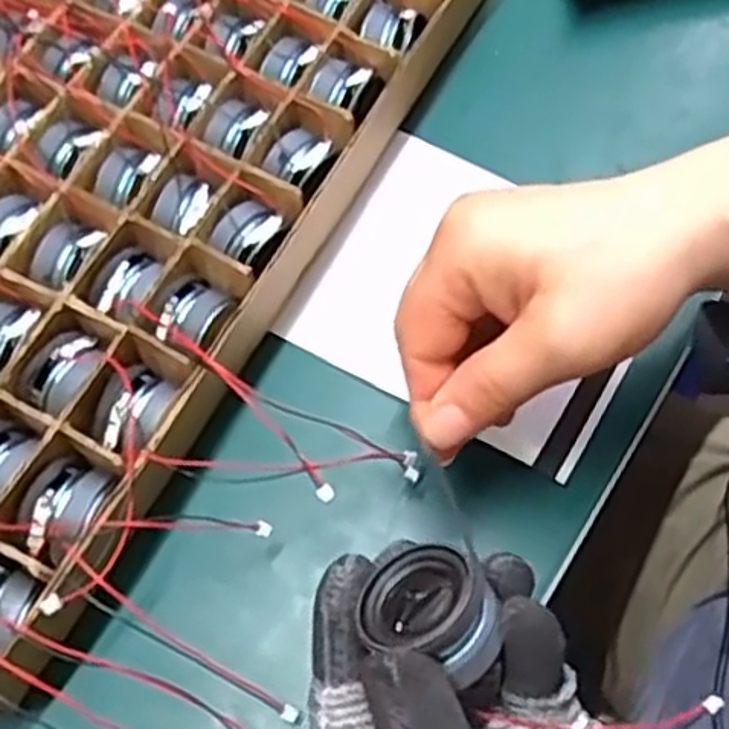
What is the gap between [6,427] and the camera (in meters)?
0.346

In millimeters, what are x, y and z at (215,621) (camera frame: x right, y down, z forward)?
(-53, 93, 351)

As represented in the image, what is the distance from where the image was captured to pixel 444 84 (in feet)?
1.429

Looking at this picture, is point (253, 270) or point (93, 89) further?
point (93, 89)

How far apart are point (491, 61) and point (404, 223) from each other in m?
0.088

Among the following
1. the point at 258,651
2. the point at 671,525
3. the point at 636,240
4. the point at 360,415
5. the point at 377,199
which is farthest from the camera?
the point at 671,525

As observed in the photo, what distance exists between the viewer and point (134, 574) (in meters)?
0.356

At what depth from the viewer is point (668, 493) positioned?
1.703 ft

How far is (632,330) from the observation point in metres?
0.277

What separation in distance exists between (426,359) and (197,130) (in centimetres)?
15.5

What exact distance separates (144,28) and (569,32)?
194 millimetres

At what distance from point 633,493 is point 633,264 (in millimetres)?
277

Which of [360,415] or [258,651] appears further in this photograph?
[360,415]

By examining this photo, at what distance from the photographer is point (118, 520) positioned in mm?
313

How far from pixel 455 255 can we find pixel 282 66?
0.532 feet

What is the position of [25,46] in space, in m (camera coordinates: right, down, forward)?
(-0.139, -0.132, 0.403)

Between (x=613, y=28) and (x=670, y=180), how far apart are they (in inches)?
7.14

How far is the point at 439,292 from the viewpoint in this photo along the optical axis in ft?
0.958

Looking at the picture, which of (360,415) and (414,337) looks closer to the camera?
(414,337)

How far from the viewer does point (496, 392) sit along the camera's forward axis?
11.49 inches

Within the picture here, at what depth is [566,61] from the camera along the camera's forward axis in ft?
1.432

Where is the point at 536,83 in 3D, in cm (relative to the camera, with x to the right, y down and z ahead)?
(8.0, -13.0, 43.3)

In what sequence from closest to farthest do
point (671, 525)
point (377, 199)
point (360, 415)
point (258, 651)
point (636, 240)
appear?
1. point (636, 240)
2. point (258, 651)
3. point (360, 415)
4. point (377, 199)
5. point (671, 525)
